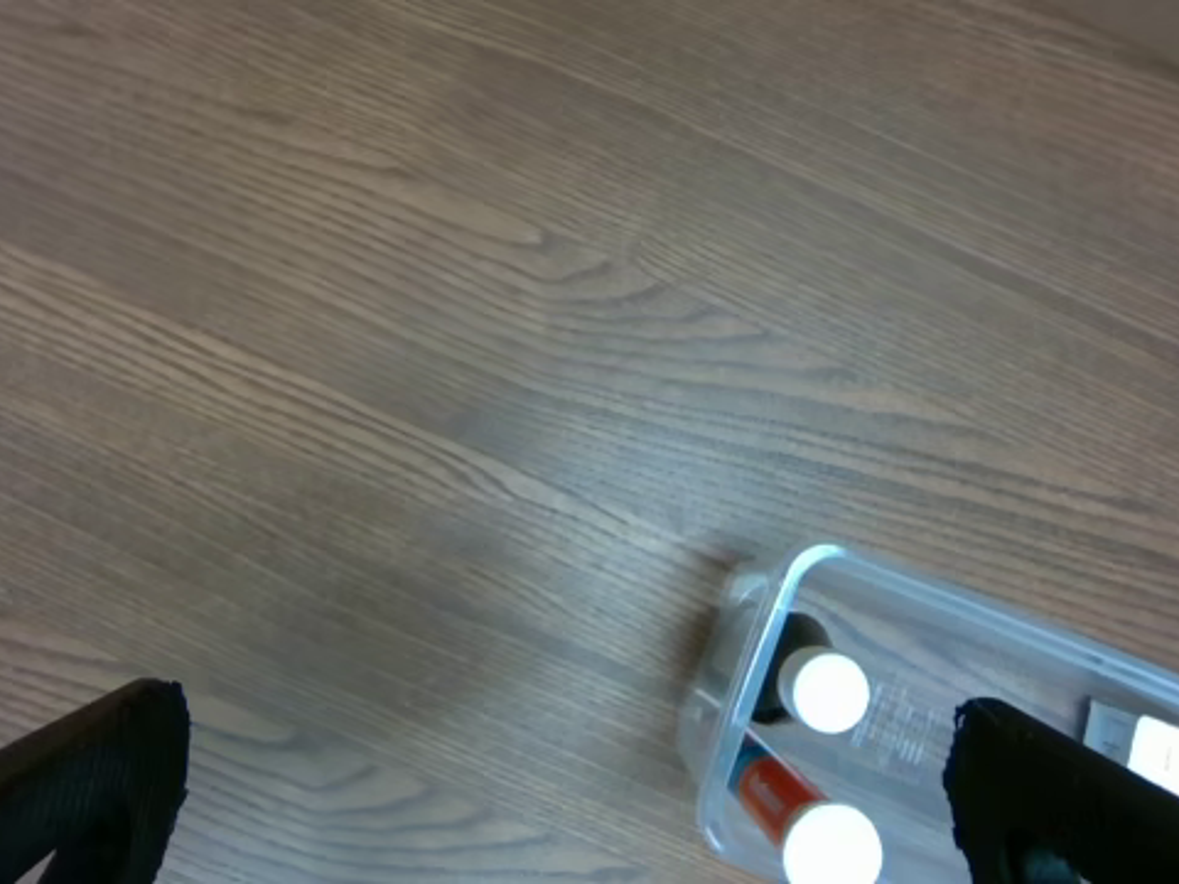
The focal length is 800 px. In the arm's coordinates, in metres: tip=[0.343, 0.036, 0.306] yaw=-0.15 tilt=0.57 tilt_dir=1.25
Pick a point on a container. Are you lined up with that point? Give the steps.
Container: at (946, 649)
Going straight down, the gripper lands at: (491, 576)
Offset right in the image ~ 0.243 m
Offset up in the image ~ -0.037 m
Image right, in the arm's axes = (cos(yaw), sin(yaw)) = (cos(-0.15), sin(-0.15)) = (0.989, -0.149)
Image up, in the arm's axes = (-sin(yaw), cos(yaw)) = (0.149, 0.989)
Move = offset right * image right + offset up * image up = 0.243 * (0.989, -0.149) + (-0.037) * (0.149, 0.989) = (0.235, -0.073) m
Goal = tip + move = (0.343, 0.036) + (0.235, -0.073) = (0.578, -0.037) m
Distance to move = sqrt(0.235**2 + (-0.073)**2) = 0.246 m
Lined up (within 0.02 m)? 0.246 >= 0.02, so no
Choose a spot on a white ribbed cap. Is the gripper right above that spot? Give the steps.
White ribbed cap: at (833, 831)
Going straight down, the gripper lands at: (491, 576)
Offset right in the image ~ 0.115 m
Offset up in the image ~ -0.079 m
Image right, in the arm's axes = (cos(yaw), sin(yaw)) = (cos(-0.15), sin(-0.15)) = (0.989, -0.149)
Image up, in the arm's axes = (-sin(yaw), cos(yaw)) = (0.149, 0.989)
Move = offset right * image right + offset up * image up = 0.115 * (0.989, -0.149) + (-0.079) * (0.149, 0.989) = (0.102, -0.095) m
Goal = tip + move = (0.343, 0.036) + (0.102, -0.095) = (0.445, -0.059) m
Distance to move = sqrt(0.102**2 + (-0.095)**2) = 0.139 m
Lined up (within 0.02 m)? 0.139 >= 0.02, so no
